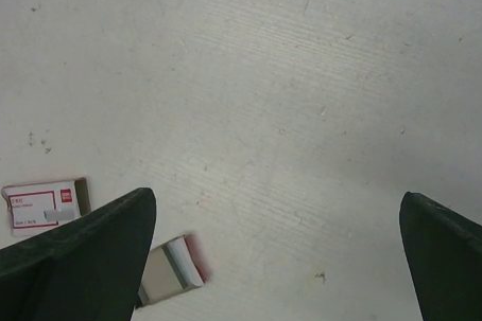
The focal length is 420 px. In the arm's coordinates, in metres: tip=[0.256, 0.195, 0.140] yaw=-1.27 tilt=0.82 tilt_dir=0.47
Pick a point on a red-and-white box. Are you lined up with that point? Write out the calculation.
Red-and-white box: at (40, 206)
Spot straight below the gripper: (317, 160)
Error right in the picture ≈ -0.210 m
Error up in the picture ≈ -0.038 m
Picture right, in the arm's axes = (cos(yaw), sin(yaw)) = (cos(-1.27), sin(-1.27)) = (0.296, -0.955)
Picture up, in the arm's axes = (-sin(yaw), cos(yaw)) = (0.955, 0.296)
Move = error right × picture right + error up × picture up = -0.210 × (0.296, -0.955) + (-0.038) × (0.955, 0.296) = (-0.098, 0.189) m
New position = tip + move = (0.256, 0.195) + (-0.098, 0.189) = (0.158, 0.384) m
Length of the move = √((-0.098)² + 0.189²) = 0.213 m
Lined up (within 0.02 m)? 0.213 ≥ 0.02, so no
